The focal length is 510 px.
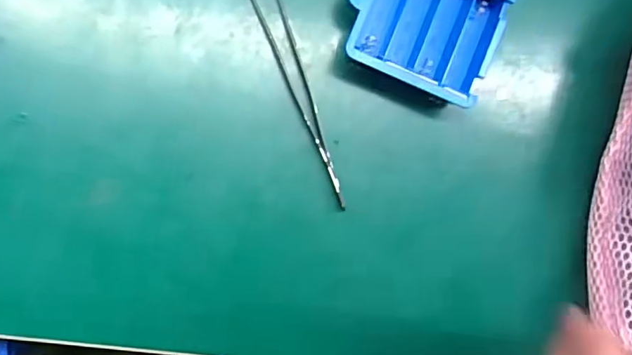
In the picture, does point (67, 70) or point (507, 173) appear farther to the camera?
point (507, 173)

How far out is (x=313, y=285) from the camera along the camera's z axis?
263 millimetres

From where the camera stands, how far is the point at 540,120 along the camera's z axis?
281mm

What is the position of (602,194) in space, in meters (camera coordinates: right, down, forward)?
(0.148, 0.009, 0.273)

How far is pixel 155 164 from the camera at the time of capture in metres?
0.250

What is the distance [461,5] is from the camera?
26.2 cm

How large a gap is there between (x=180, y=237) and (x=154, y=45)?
3.81 inches

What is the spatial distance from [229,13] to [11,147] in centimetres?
12.5

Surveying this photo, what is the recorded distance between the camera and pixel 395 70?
24.9 centimetres

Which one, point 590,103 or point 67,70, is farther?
point 590,103

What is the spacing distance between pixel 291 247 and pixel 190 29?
0.398ft

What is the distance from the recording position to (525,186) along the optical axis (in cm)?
28.0

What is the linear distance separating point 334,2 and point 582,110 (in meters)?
0.145

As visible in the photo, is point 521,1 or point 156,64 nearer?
point 156,64

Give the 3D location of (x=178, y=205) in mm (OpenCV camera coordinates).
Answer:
(-70, 14, 251)

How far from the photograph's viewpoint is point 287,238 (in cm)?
26.2

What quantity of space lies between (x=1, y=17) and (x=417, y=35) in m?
0.204

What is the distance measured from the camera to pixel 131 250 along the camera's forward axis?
0.814 feet

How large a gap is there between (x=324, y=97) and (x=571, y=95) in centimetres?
13.4

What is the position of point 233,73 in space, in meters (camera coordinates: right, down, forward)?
(-0.042, -0.052, 0.255)

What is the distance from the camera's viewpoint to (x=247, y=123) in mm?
257
